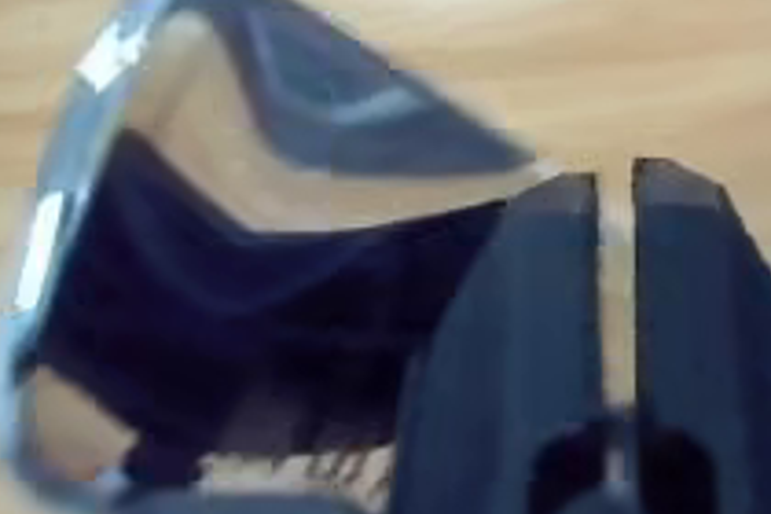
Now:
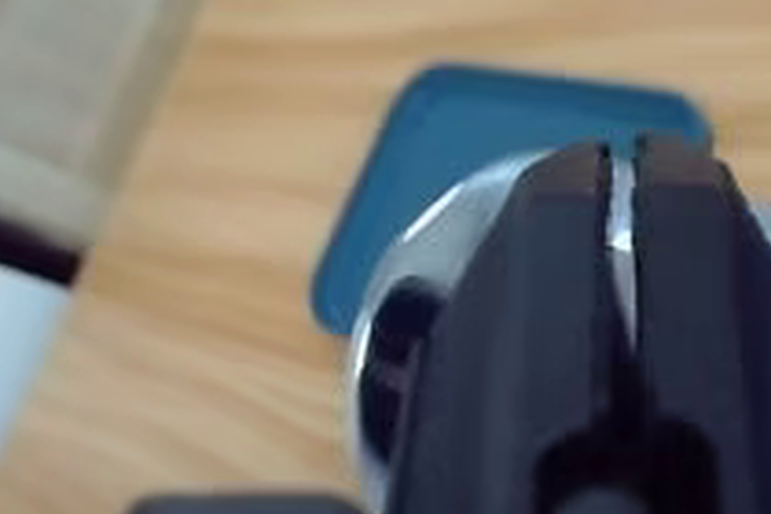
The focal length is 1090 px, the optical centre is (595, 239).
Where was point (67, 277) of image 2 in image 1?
out of view
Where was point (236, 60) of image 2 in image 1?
out of view
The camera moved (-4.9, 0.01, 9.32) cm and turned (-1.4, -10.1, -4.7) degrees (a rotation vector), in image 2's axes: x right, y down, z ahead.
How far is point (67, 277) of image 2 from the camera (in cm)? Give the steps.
Same point in image 1: out of view, so can't triangulate
Estimated depth ≈ 110.7 cm
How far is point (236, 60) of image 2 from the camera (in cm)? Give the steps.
Same point in image 1: out of view, so can't triangulate
Estimated depth ≈ 80.7 cm
